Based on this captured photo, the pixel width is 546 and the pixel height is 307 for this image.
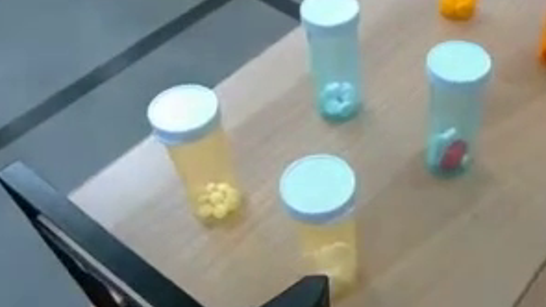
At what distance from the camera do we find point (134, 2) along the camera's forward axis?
2227mm

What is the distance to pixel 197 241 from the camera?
0.28 metres

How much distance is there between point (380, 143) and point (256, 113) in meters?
0.07

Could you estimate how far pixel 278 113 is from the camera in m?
0.32

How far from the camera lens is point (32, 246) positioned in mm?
1594

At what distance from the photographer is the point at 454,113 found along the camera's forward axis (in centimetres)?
25.2

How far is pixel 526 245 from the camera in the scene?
0.25 m

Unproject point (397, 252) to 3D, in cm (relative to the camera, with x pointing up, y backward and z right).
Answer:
(-4.3, -25.5, 5.4)

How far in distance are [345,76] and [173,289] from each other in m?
0.13

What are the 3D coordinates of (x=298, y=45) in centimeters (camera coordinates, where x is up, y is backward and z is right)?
(6.3, -36.1, 1.7)

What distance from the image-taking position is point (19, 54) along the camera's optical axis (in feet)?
6.91

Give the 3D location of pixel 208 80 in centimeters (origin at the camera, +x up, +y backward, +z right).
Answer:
(21.7, -191.0, -18.2)

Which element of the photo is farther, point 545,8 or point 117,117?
point 117,117

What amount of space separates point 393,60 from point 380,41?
0.02 metres

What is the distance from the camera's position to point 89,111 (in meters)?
1.89

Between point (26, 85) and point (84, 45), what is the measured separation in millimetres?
221

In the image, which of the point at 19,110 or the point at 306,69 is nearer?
the point at 306,69

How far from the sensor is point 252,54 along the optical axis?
197.0cm

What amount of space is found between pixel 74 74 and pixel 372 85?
180.3 centimetres

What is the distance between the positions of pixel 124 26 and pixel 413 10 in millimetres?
1886

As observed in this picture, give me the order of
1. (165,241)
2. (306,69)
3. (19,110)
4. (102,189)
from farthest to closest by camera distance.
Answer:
(19,110)
(306,69)
(102,189)
(165,241)

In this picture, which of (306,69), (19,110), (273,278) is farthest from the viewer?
(19,110)

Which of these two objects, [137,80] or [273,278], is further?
[137,80]
